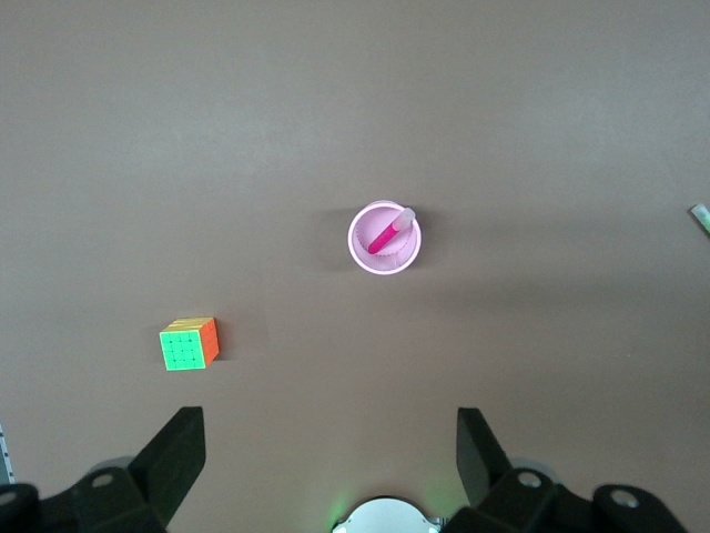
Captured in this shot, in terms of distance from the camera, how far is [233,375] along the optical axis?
0.689 metres

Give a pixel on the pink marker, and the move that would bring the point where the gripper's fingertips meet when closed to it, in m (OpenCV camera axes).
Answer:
(389, 233), offset (0.052, -0.111, 0.396)

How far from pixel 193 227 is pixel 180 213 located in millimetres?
27

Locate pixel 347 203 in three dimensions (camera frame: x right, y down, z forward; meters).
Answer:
(-0.015, -0.097, 0.621)

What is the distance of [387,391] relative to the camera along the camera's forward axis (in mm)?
683

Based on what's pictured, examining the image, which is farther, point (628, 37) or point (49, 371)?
point (49, 371)

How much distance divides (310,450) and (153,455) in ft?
2.120

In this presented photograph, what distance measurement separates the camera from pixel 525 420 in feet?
2.244

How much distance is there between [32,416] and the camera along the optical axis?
71.9cm

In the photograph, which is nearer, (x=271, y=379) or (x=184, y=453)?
(x=184, y=453)

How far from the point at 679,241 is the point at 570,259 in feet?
0.509

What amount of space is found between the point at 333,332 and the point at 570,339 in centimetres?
36.3

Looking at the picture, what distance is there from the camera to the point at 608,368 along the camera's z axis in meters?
0.659

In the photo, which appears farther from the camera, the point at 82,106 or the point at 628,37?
the point at 82,106

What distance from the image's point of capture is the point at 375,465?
0.714 metres

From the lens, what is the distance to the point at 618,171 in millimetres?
596

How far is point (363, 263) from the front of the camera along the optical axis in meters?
0.544

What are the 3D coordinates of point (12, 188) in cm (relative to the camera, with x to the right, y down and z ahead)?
(-51.4, -12.3, 63.4)
